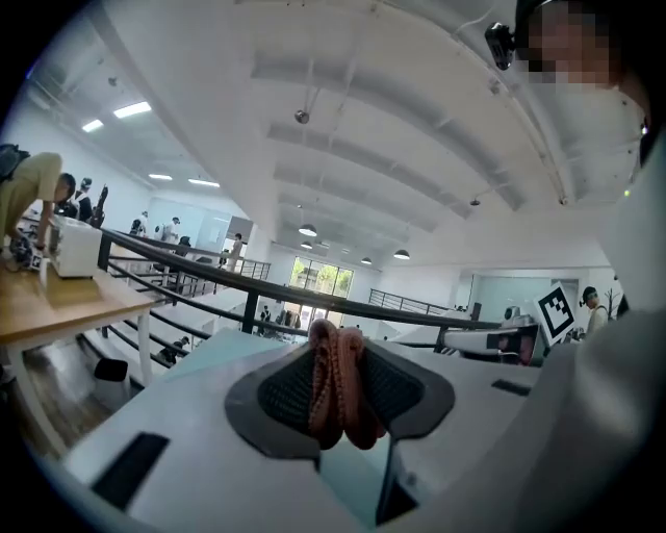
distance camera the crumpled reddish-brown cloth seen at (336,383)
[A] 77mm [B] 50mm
[A]

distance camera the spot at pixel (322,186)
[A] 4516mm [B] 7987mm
[A]

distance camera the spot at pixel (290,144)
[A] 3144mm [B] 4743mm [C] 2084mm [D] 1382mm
[A]

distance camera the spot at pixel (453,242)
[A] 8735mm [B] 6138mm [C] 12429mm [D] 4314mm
[D]

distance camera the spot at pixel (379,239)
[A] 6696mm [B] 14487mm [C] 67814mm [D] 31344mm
[A]

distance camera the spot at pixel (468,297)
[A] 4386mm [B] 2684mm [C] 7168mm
[A]

